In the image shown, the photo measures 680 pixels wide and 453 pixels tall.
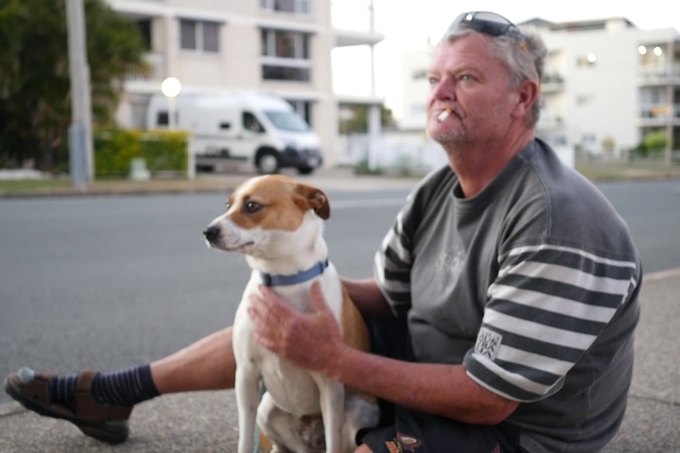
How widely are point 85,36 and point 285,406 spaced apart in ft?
76.4

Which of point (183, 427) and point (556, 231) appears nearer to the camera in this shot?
point (556, 231)

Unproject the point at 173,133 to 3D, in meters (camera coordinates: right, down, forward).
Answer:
(-4.57, -2.56, 24.36)

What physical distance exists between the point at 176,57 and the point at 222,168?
22.4 ft

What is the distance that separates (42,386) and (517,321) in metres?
1.86

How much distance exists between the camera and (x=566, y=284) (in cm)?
251

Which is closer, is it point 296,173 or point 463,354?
point 463,354

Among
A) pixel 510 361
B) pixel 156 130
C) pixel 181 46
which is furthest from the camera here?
pixel 181 46

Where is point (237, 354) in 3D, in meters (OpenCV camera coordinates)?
(-0.34, 0.43, 2.97)

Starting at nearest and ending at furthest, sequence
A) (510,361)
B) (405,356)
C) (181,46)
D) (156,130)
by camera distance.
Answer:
(510,361) < (405,356) < (156,130) < (181,46)

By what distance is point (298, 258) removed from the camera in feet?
9.62

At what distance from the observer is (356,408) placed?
9.77ft

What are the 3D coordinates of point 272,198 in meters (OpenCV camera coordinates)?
(-0.22, -0.09, 2.91)

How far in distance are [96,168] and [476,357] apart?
21538mm

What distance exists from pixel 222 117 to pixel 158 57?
20.4 ft

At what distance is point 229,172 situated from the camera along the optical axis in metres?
29.2

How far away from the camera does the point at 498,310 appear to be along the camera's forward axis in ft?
8.41

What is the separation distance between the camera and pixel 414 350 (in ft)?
10.4

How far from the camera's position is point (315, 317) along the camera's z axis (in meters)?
2.78

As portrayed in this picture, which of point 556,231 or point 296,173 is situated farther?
point 296,173

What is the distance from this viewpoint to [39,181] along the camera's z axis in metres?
20.1

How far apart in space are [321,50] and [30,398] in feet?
118

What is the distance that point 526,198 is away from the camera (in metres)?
2.69
